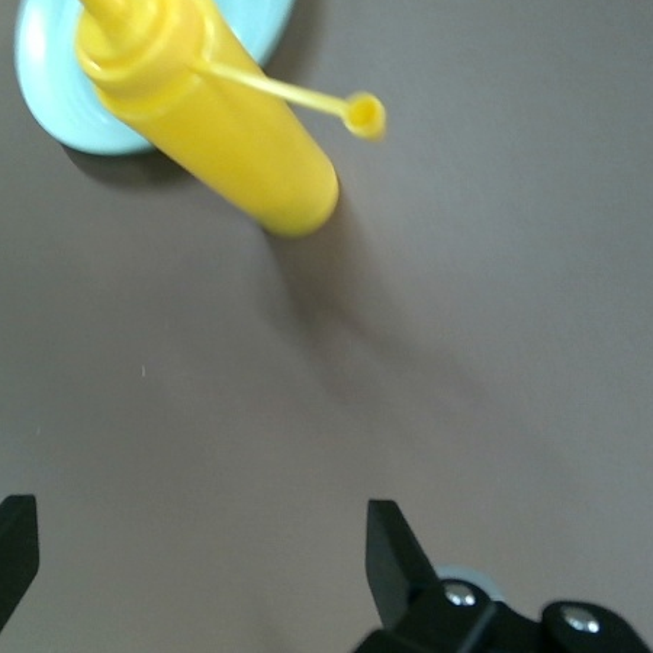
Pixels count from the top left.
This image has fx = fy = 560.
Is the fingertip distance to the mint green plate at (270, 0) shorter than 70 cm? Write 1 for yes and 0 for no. 1
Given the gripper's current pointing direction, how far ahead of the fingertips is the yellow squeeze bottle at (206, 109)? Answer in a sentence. Counting only the direction the gripper points, the yellow squeeze bottle at (206, 109) is ahead of the jaw tips by 2.4 cm.
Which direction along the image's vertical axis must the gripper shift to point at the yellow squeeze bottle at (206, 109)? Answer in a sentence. Going by the hand-eye camera, the hand must shift toward the yellow squeeze bottle at (206, 109) up.
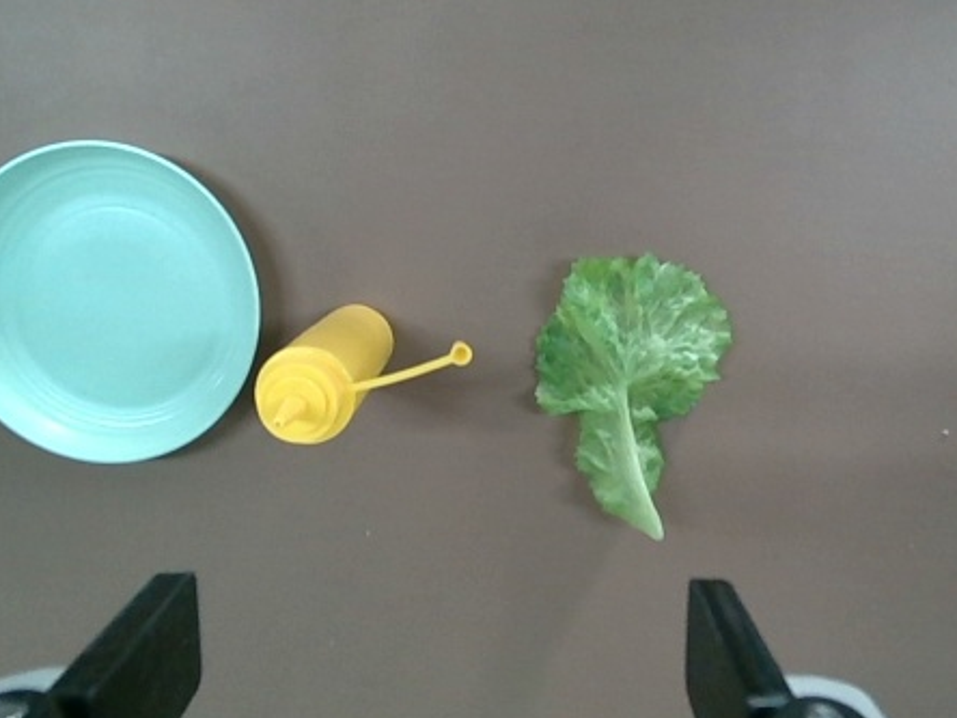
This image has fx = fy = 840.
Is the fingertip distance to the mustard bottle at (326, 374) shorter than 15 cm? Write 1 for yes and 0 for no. 0
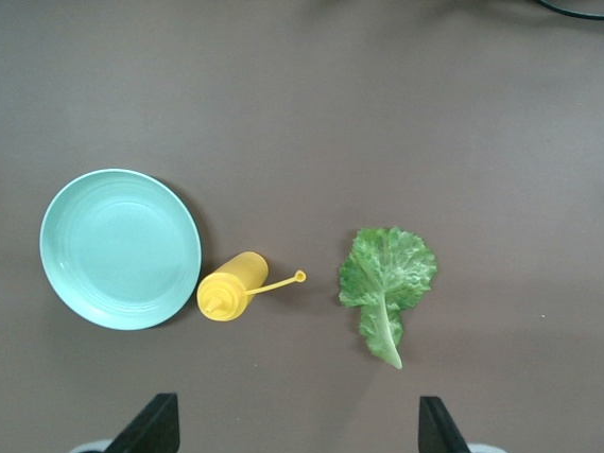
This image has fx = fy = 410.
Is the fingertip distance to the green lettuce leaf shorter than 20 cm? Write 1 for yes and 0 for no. 0
